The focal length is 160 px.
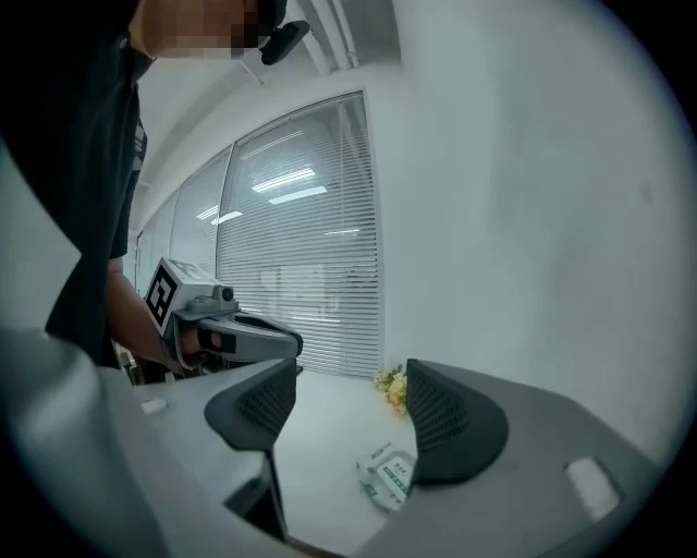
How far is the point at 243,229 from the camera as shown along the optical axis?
93.7cm

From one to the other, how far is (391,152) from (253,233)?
88.9 cm

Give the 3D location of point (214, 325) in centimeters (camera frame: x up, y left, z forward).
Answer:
(-4.5, 12.6, 12.6)

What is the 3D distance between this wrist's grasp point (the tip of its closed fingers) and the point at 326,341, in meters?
0.703

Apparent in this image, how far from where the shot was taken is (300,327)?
798mm

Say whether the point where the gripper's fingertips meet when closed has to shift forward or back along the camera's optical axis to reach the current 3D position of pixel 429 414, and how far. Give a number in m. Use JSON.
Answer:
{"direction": "back", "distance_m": 0.047}

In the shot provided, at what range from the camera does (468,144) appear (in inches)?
21.34

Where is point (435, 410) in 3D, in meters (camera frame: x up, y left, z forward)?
(-0.060, -0.039, 0.057)

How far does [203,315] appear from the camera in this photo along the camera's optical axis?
13.2 centimetres

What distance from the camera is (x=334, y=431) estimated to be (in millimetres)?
384

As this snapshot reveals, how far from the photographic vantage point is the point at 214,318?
14.1 centimetres

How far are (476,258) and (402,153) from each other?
0.574m

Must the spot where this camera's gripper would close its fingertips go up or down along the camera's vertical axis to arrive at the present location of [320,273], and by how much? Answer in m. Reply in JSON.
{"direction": "up", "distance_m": 0.075}

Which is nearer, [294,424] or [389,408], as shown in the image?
[294,424]

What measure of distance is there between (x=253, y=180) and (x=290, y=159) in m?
0.310

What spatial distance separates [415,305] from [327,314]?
0.395 m

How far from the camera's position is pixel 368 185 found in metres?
0.715

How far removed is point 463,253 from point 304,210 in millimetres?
765

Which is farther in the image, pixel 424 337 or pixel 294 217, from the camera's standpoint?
pixel 294 217

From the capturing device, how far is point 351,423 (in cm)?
41.6

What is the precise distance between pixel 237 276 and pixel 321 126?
1086mm

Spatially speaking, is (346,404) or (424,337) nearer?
(346,404)

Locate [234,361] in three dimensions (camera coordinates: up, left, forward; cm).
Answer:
(-8.4, 11.5, 13.6)

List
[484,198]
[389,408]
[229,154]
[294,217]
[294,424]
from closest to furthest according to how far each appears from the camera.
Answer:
[294,424]
[389,408]
[484,198]
[294,217]
[229,154]

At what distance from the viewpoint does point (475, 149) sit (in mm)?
534

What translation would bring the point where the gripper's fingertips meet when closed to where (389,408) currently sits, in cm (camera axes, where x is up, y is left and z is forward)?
(-40.0, -14.7, 36.9)

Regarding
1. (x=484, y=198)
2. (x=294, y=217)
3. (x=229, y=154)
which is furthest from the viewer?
(x=229, y=154)
